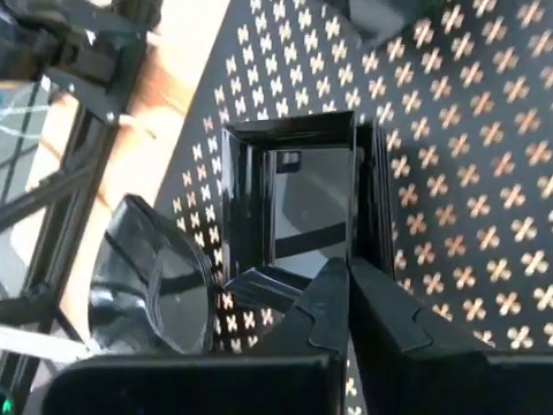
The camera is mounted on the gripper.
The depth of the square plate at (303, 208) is 5.6 inches.
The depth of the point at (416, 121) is 5.4 inches.
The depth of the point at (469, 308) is 4.8 inches.
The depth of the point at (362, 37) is 5.9 inches.
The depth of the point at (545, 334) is 4.3 inches.
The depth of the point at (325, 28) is 6.4 inches.
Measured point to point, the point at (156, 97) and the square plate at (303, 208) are 15.2 inches apart.
